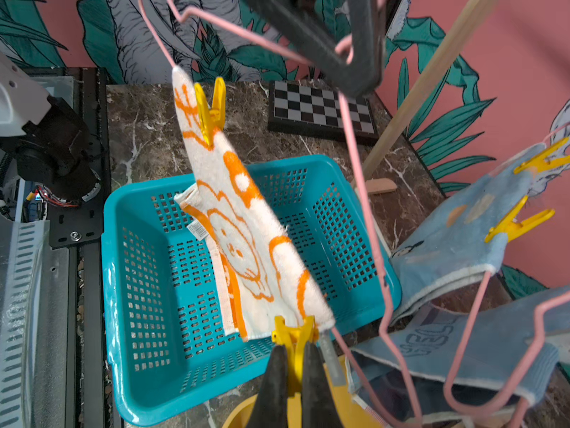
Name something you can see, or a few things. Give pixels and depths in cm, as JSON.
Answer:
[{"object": "basket", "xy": [144, 259], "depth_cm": 34.1}]

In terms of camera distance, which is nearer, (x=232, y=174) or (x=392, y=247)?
(x=232, y=174)

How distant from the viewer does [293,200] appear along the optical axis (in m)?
0.465

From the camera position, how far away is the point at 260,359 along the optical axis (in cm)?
25.9

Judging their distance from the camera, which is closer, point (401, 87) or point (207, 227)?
point (207, 227)

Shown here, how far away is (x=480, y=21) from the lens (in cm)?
25.8

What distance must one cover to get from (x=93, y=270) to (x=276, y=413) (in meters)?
0.420

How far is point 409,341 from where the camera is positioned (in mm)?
307

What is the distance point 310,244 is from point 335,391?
21.9cm

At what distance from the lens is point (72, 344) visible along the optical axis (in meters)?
0.321

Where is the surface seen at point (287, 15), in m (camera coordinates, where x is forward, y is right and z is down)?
(0.113, 0.001, -0.086)

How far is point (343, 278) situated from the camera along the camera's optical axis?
41.1 cm

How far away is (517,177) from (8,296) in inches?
26.32

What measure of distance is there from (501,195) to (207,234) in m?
0.412

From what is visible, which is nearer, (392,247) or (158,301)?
(158,301)

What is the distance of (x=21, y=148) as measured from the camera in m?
0.295

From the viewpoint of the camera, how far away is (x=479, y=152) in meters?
0.533

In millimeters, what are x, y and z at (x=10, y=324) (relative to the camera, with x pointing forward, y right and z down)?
(316, -358, 134)
